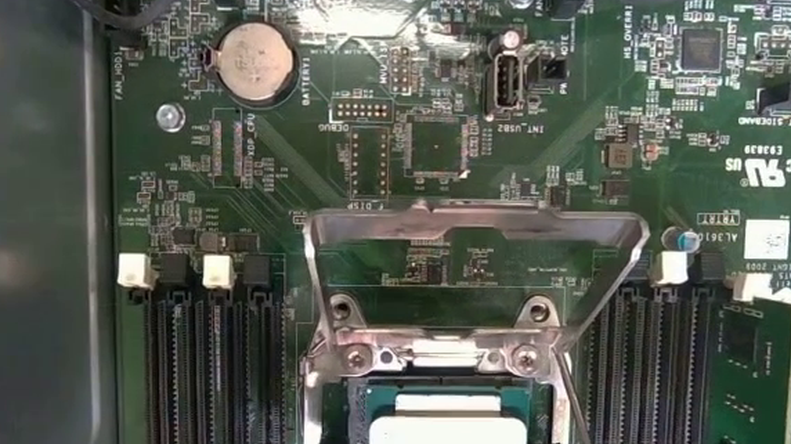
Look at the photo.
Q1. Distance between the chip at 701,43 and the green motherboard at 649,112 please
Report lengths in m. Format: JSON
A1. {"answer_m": 0.024}

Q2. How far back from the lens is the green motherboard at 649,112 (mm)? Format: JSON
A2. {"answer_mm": 155}

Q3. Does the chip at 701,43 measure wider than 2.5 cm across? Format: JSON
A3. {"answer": false}

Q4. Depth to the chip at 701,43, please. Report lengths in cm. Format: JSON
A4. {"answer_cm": 15.4}

